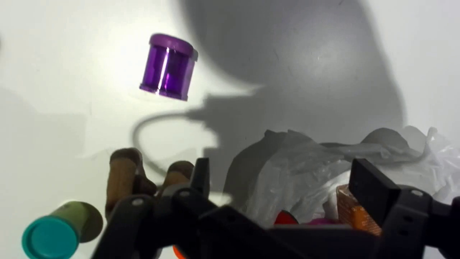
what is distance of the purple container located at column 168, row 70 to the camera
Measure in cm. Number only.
26.5
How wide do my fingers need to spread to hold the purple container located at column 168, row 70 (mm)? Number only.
50
